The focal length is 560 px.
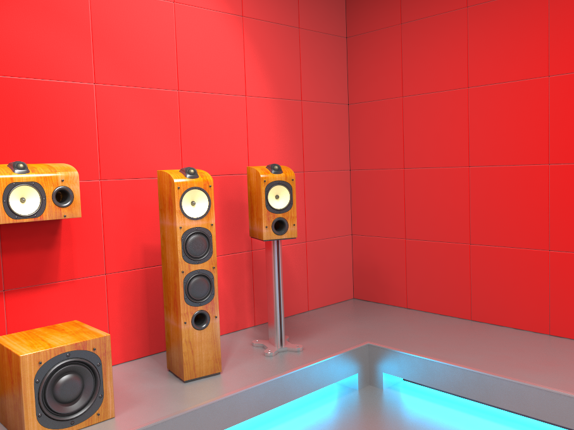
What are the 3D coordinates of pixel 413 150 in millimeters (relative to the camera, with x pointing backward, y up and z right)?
(-3867, 449, 875)

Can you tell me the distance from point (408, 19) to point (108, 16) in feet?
6.52

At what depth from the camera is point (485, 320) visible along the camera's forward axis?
11.7 feet

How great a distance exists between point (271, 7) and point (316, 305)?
209 centimetres

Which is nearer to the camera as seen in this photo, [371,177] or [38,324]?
[38,324]

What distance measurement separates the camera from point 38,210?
2521 mm

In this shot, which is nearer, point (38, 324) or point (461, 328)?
point (38, 324)

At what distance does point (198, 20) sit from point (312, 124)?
111cm

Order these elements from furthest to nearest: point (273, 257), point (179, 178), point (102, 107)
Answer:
1. point (273, 257)
2. point (102, 107)
3. point (179, 178)

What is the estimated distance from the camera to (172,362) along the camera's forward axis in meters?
2.86

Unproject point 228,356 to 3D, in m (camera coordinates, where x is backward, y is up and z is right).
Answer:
(-3.13, -0.78, -0.33)

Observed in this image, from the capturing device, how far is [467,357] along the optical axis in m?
2.96

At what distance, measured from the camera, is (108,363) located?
2365 millimetres

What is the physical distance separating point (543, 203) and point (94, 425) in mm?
2630

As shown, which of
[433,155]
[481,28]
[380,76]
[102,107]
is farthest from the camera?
[380,76]

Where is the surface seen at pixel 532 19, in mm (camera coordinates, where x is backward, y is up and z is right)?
(-3203, 1127, 1413)

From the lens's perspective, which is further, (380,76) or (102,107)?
(380,76)

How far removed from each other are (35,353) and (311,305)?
7.29ft

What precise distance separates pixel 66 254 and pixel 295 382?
133 cm

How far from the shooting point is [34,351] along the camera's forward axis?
2.16 meters

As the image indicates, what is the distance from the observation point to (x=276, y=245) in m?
3.13

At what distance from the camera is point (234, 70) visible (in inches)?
138

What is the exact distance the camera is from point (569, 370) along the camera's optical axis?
107 inches
